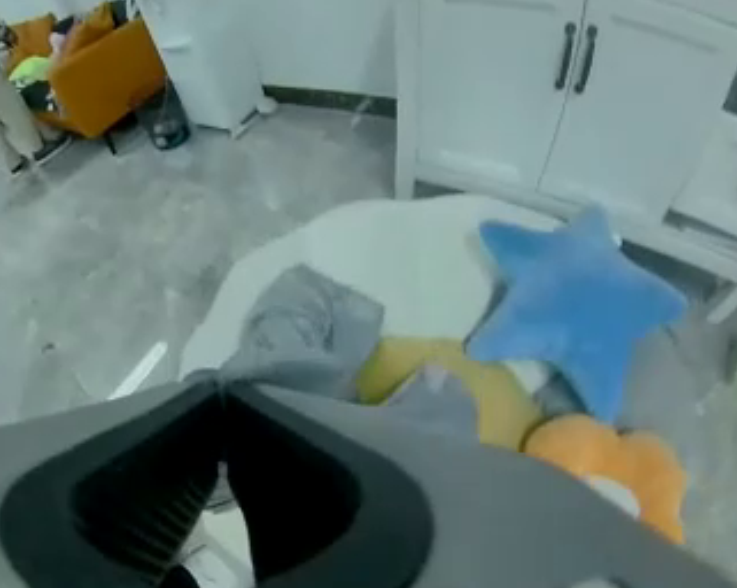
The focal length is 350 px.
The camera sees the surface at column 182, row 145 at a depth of 51.4 inches.
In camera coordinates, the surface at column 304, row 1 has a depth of 38.2 inches.
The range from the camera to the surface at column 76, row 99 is 38.4 inches.
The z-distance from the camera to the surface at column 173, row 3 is 32.2 inches.
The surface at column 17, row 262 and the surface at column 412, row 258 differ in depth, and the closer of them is the surface at column 412, row 258.
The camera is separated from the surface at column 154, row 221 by 42.0 inches.
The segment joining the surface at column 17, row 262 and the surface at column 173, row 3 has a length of 49.9 inches.
